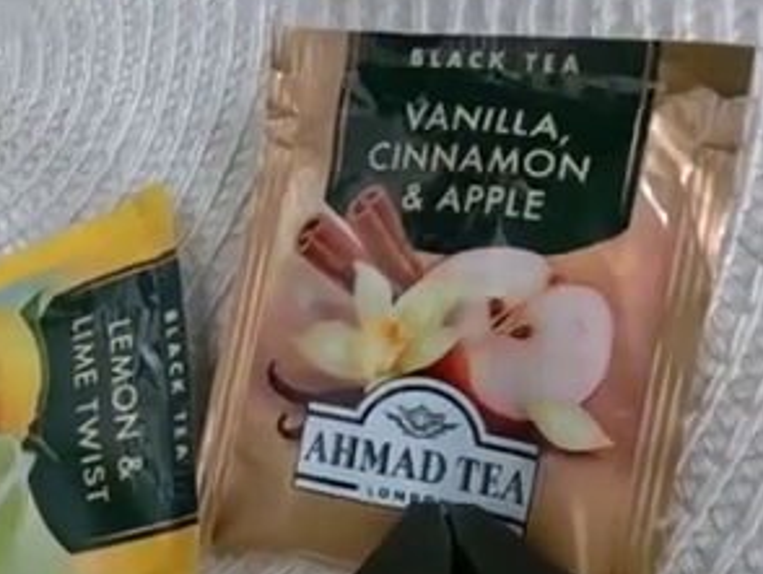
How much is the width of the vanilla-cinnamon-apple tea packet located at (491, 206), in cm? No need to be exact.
6 centimetres
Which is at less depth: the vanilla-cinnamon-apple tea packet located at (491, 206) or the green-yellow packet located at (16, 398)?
the vanilla-cinnamon-apple tea packet
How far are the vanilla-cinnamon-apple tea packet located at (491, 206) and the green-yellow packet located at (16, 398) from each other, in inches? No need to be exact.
3 inches
